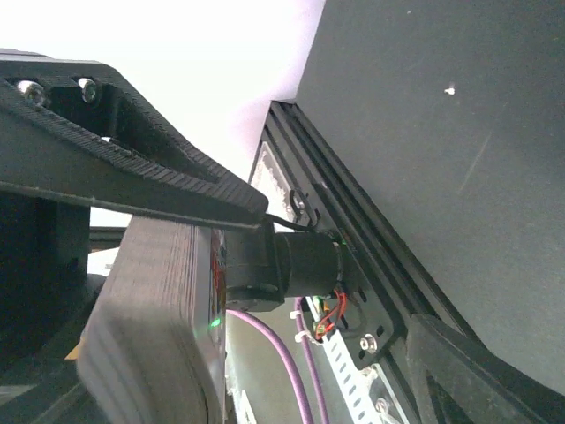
Input: Would point (x=472, y=316) be more than 0.4 meters from the camera in this shot?
(A) No
(B) Yes
Output: (A) No
Input: Which one is deeper in the image, point (x=116, y=46) or point (x=346, y=68)?
(A) point (x=346, y=68)
(B) point (x=116, y=46)
Output: (B) point (x=116, y=46)
Input: Where along the depth axis is point (x=292, y=37), counting from the camera?
(A) 0.13 meters
(B) 0.25 meters
(C) 0.50 meters
Output: (C) 0.50 meters
Input: Can you tell how far point (x=490, y=246) is from the camera?
(A) 0.59 meters
(B) 0.21 meters
(C) 0.35 meters
(D) 0.99 meters
Output: (B) 0.21 meters
Input: Guess how far point (x=204, y=374) is from the lens.
(A) 0.13 meters
(B) 0.01 meters
(C) 0.03 meters
(D) 0.06 meters
Output: (D) 0.06 meters
